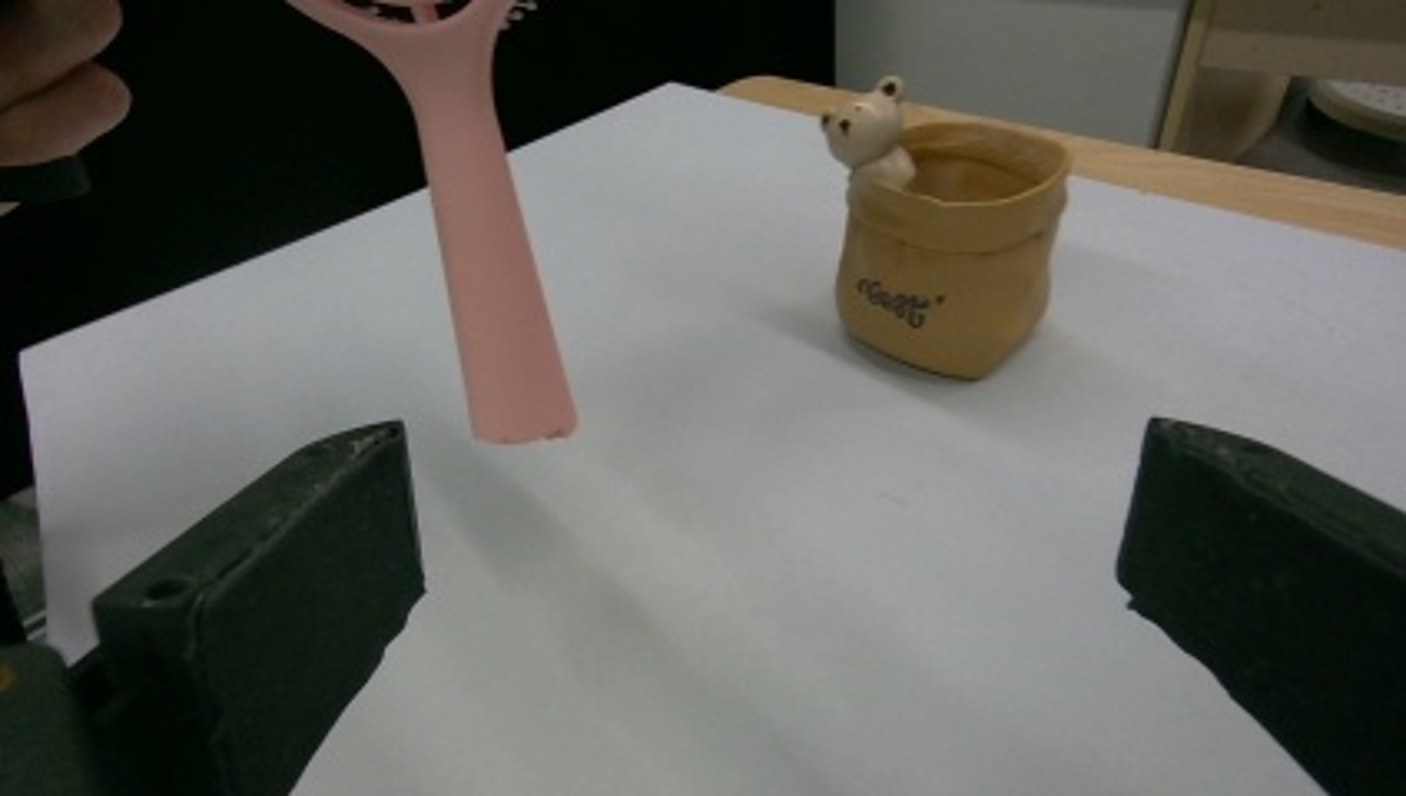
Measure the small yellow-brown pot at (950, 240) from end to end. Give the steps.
Physical span ≈ 10.1 cm
Opposite edges: (925, 370), (970, 122)
Span in the image = √((970 - 925)² + (370 - 122)²) = 252 px
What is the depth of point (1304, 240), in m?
0.32
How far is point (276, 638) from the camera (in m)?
0.06
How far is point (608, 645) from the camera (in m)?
0.22
